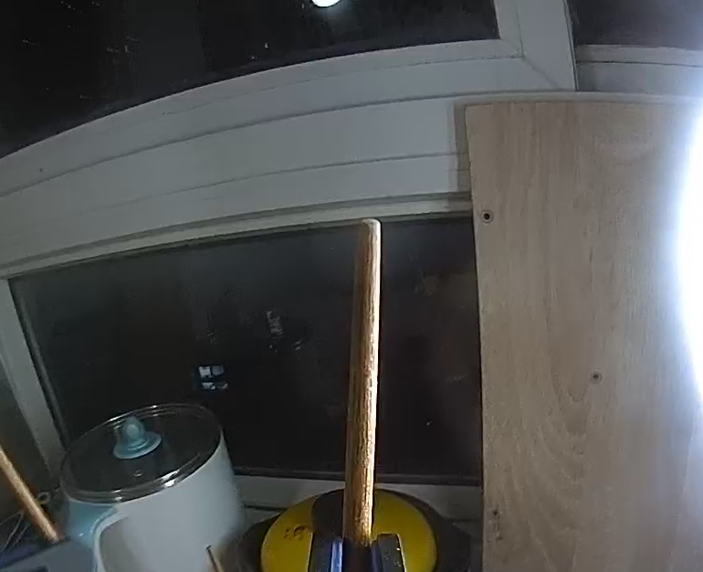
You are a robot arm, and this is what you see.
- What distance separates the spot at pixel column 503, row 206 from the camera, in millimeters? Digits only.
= 395
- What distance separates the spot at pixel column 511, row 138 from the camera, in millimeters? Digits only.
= 380
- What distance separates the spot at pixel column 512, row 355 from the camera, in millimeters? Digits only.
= 412
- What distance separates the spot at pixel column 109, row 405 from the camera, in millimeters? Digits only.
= 688
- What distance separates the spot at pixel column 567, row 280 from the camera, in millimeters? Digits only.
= 387
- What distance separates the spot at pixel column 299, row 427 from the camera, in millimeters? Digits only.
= 618
